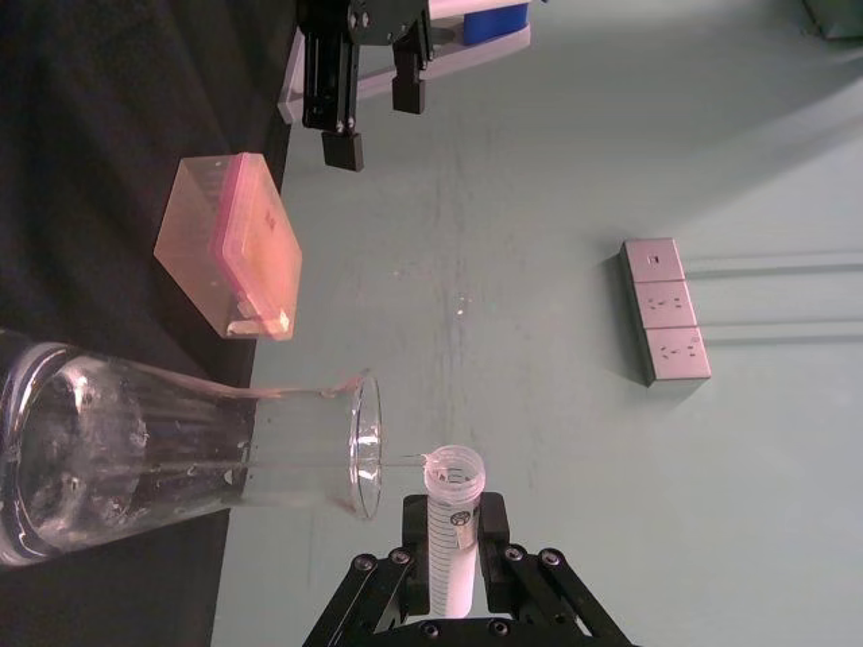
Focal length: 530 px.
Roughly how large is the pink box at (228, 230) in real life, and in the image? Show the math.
Real size ≈ 13.0 cm
Opposite edges: (223, 336), (233, 157)
Apparent size = √((233 − 223)² + (336 − 157)²) = 179 px
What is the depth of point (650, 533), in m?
0.73
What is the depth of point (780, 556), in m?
0.71
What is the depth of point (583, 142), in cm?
105.1
